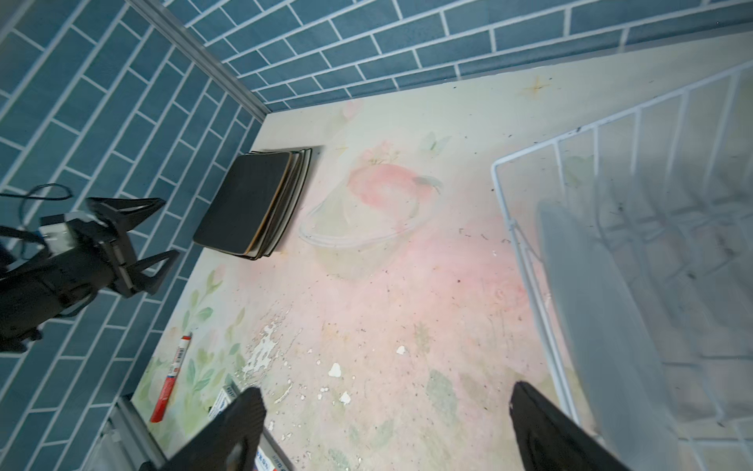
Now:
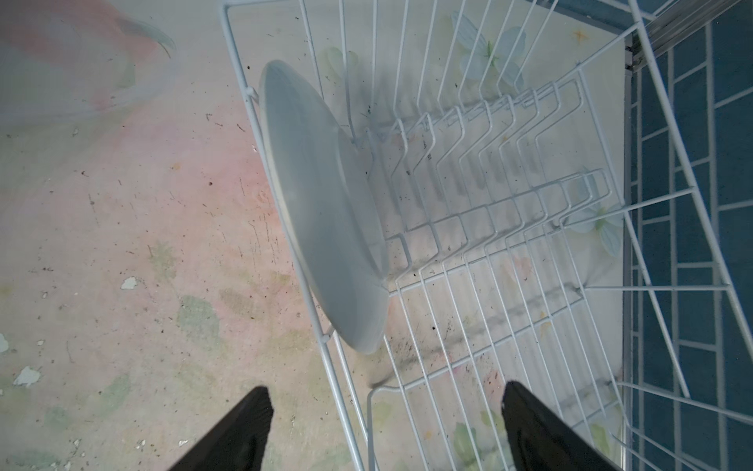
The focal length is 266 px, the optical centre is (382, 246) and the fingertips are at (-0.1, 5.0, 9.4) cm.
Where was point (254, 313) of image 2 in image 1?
[487, 404]
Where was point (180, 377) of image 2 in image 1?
[424, 440]
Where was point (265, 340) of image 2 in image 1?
[497, 437]
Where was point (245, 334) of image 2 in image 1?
[478, 423]
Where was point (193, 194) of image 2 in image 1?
[446, 289]
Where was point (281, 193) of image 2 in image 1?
[550, 304]
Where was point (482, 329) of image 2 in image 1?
out of view
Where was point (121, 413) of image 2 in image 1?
[385, 452]
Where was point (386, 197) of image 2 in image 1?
[656, 305]
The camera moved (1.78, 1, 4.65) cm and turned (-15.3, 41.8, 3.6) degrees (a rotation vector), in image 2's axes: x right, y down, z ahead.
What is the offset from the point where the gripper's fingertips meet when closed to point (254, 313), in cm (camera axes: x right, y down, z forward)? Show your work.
Match in image 1: (487, 404)
Lens distortion: small
Without the rotation = (487, 404) rotated by (15.3, -41.8, -3.6) degrees = (289, 316)
Disparity in x = 289 - 254 = 35 px
Pixels from centre = 289 - 382 = -93 px
Depth = (focal length × move right - pixels from centre × move ahead) / disparity = (266 × 1.78 - (-93) × 4.65) / 35 = (473.48 - (-432.45)) / 35 = 905.93 / 35 = 25.9 cm
Right of the camera ≈ -12.6 cm
Down from the camera ≈ 6.1 cm
Offset = (right, down, depth) - fingertips = (-12.6, 6.1, 25.9) - (-0.1, 5.0, 9.4) = (-12.5, 1.1, 16.5) cm
If I closed now, would that point be between the fingertips? no
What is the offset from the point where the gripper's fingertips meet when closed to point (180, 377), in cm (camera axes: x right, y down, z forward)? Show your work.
Match in image 1: (424, 440)
Lens distortion: small
Without the rotation = (424, 440) rotated by (15.3, -41.8, -3.6) degrees = (230, 368)
Disparity in x = 230 - 180 = 50 px
Pixels from centre = 230 - 382 = -152 px
Depth = (focal length × move right - pixels from centre × move ahead) / disparity = (266 × 1.78 - (-152) × 4.65) / 50 = (473.48 - (-706.8)) / 50 = 1180.28 / 50 = 23.6 cm
Right of the camera ≈ -18.1 cm
Down from the camera ≈ 10.9 cm
Offset = (right, down, depth) - fingertips = (-18.1, 10.9, 23.6) - (-0.1, 5.0, 9.4) = (-18.0, 5.9, 14.2) cm
If I closed now, would that point be between the fingertips? no
